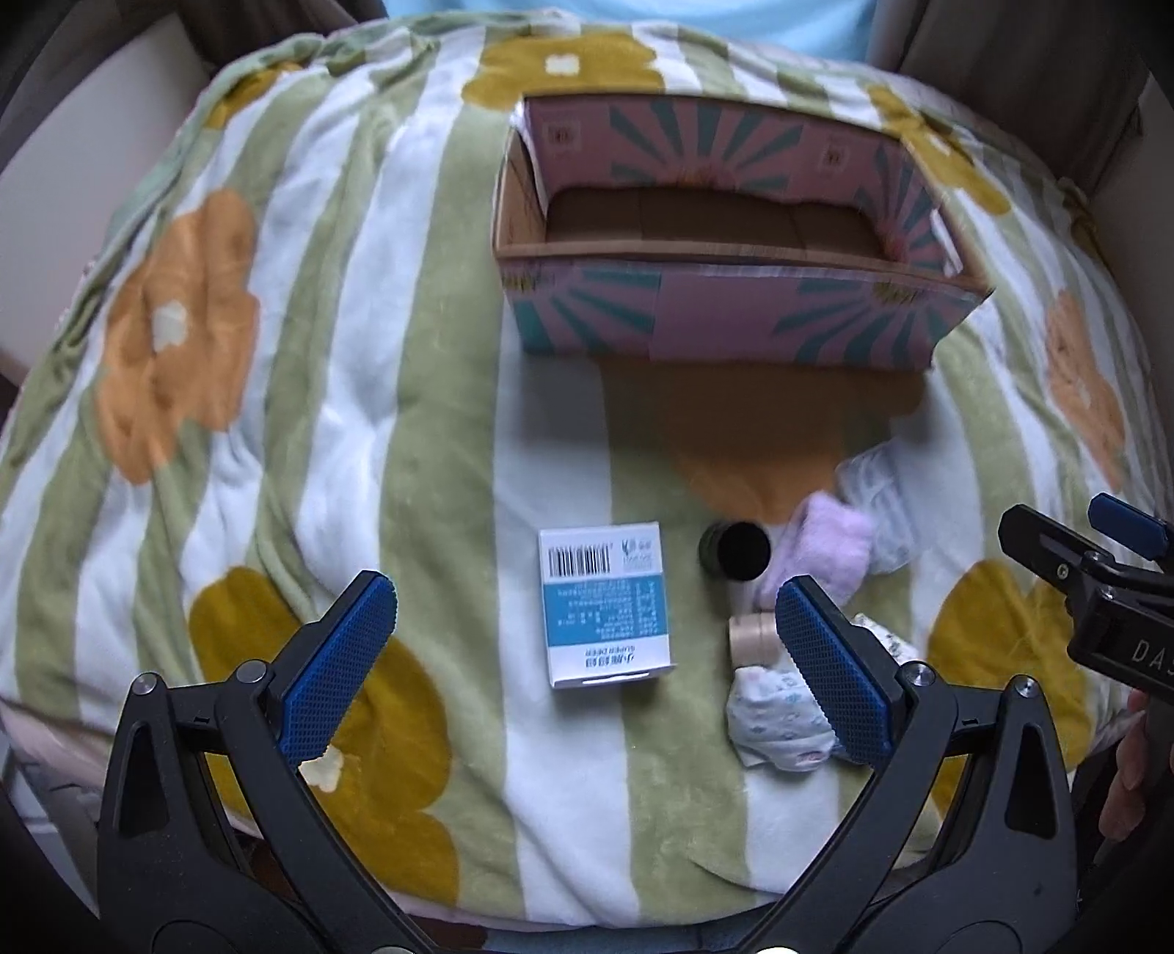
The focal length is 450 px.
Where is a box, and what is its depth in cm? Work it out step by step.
Pixel: (605, 607)
Edges: (543, 610), (665, 599)
Size in pixels = √((665 - 543)² + (610 - 599)²) = 122 px
Actual size ≈ 6.2 cm
Depth = focal length × actual size / size in pixels = 450 × 6.2 / 122 = 22.9 cm
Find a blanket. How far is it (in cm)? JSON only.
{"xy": [287, 389], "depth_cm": 29.0}
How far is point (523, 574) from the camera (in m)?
0.250
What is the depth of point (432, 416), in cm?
28.0
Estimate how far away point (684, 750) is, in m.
0.217
